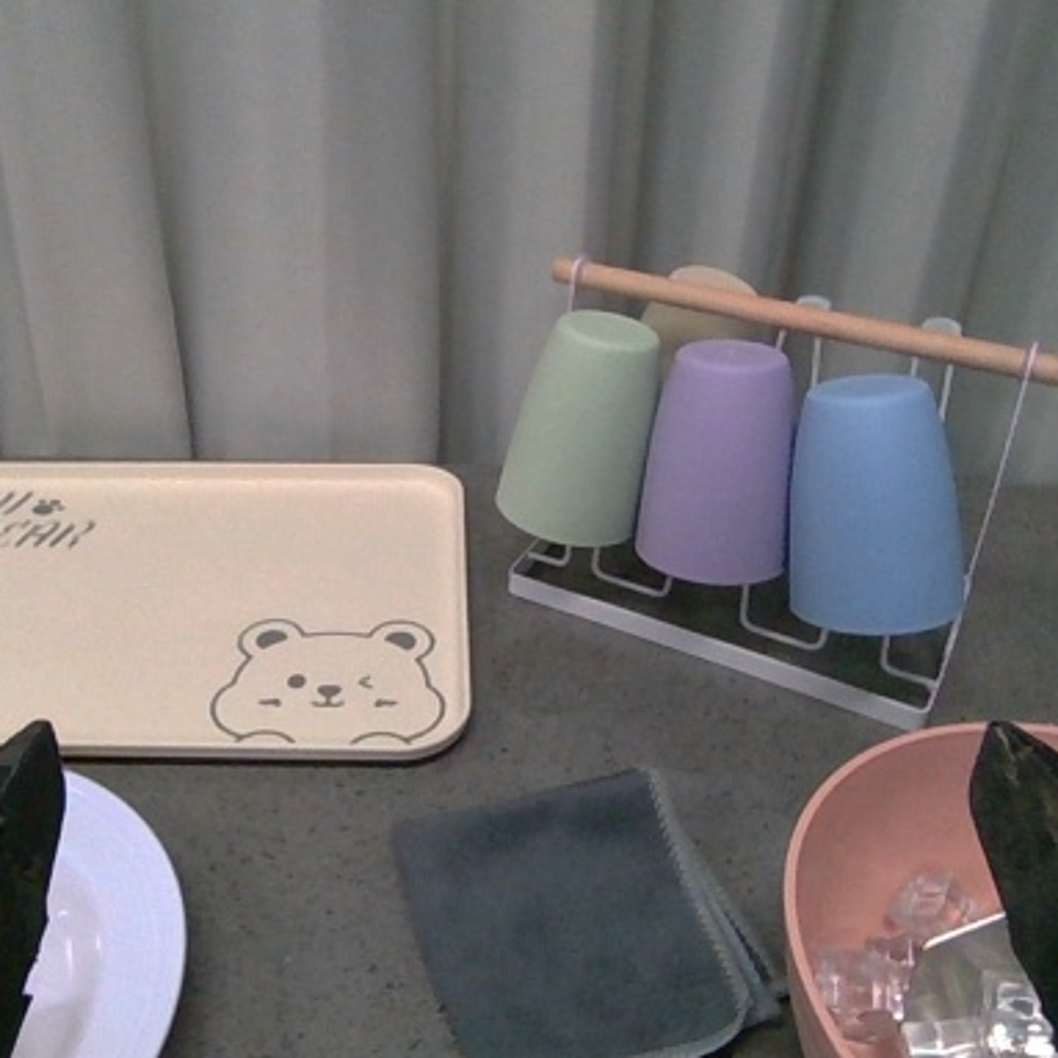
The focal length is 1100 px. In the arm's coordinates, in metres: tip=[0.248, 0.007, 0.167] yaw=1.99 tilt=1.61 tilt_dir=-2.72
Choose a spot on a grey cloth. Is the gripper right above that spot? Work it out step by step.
Grey cloth: at (589, 957)
Where the gripper would land: below the image
Error right in the image ~ 0.053 m
Error up in the image ~ 0.211 m
Image right, in the arm's axes = (cos(yaw), sin(yaw)) = (cos(1.99), sin(1.99)) = (-0.407, 0.913)
Image up, in the arm's axes = (-sin(yaw), cos(yaw)) = (-0.913, -0.407)
Move = error right * image right + error up * image up = 0.053 * (-0.407, 0.913) + 0.211 * (-0.913, -0.407) = (-0.214, -0.037) m
Target = tip + move = (0.248, 0.007) + (-0.214, -0.037) = (0.034, -0.030) m
Distance to move = sqrt((-0.214)**2 + (-0.037)**2) = 0.217 m
Lined up (within 0.02 m)? 0.217 >= 0.02, so no
